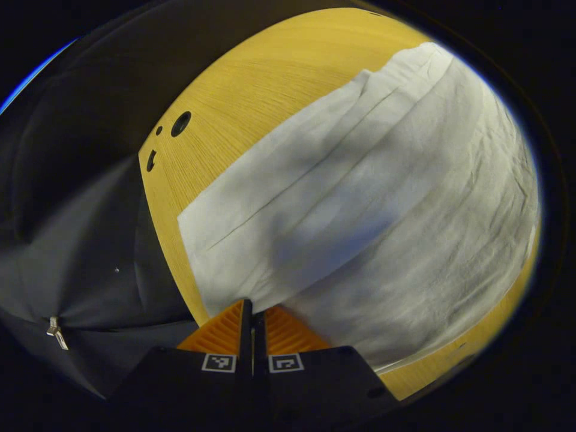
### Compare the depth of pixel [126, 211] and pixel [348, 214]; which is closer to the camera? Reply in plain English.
Between pixel [126, 211] and pixel [348, 214], the one that comes first in depth is pixel [348, 214].

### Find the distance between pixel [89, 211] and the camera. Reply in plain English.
Pixel [89, 211] is at a depth of 27.0 centimeters.

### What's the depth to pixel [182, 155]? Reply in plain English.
The estimated depth of pixel [182, 155] from the camera is 23.1 centimeters.

